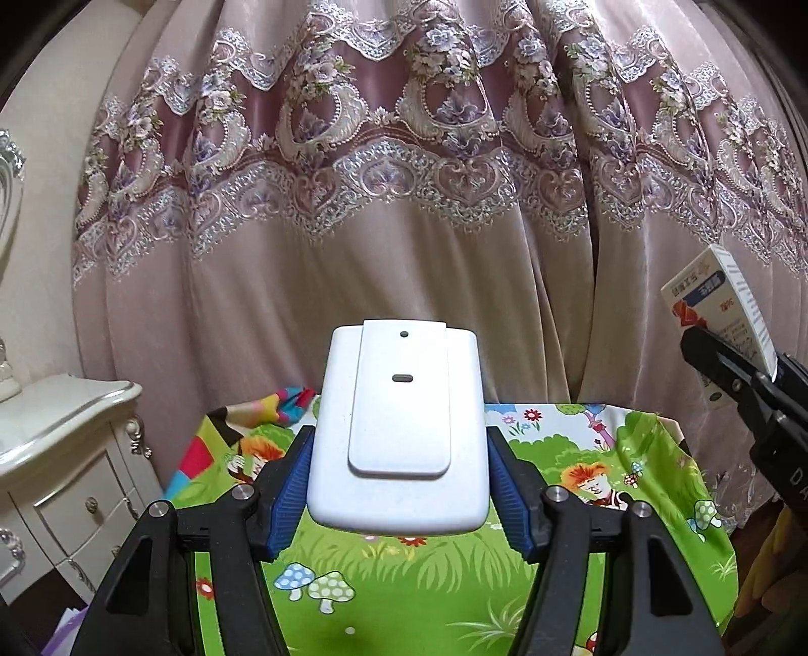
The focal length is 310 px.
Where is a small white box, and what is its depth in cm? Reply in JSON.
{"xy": [399, 458], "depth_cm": 9.5}
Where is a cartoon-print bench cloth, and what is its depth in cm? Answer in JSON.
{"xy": [346, 593], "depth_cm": 28.0}
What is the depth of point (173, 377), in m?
0.610
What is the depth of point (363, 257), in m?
0.579
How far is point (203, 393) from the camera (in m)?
0.644
